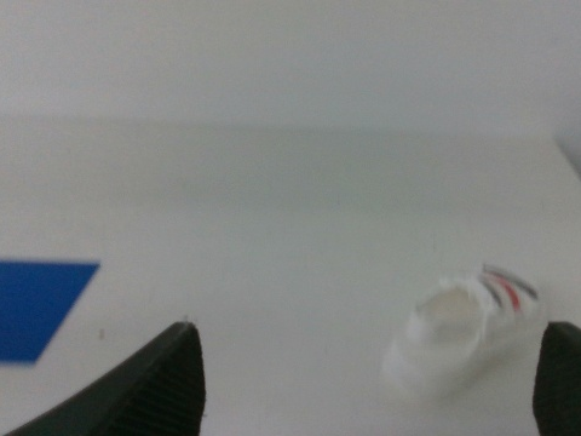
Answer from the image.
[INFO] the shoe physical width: 53mm
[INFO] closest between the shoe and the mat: the shoe
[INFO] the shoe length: 107mm
